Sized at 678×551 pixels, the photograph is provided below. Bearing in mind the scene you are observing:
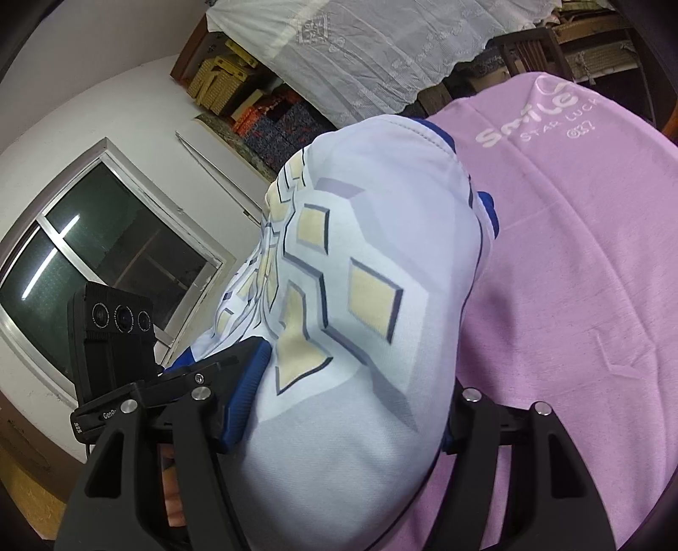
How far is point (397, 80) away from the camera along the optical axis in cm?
92.4

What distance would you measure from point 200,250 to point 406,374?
1538mm

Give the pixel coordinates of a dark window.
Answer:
[106, 246]

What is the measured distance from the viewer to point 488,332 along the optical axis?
16.6 cm

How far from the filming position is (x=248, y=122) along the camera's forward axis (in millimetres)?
1450

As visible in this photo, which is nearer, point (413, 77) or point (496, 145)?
point (496, 145)

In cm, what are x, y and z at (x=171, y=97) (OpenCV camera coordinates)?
(-116.3, -127.2, 122.2)

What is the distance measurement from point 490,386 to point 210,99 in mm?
1966

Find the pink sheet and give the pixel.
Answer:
[573,275]

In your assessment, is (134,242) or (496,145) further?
(134,242)

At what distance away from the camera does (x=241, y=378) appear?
83mm

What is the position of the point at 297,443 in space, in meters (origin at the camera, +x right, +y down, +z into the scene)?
(-0.011, 0.049, 0.065)

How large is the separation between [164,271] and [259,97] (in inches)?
49.37

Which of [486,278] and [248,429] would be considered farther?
[486,278]

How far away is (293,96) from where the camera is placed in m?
1.348

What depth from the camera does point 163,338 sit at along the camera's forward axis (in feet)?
3.541

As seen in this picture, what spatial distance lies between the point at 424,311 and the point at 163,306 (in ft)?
4.737

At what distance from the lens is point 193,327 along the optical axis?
3.849 feet

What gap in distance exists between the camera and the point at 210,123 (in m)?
1.406
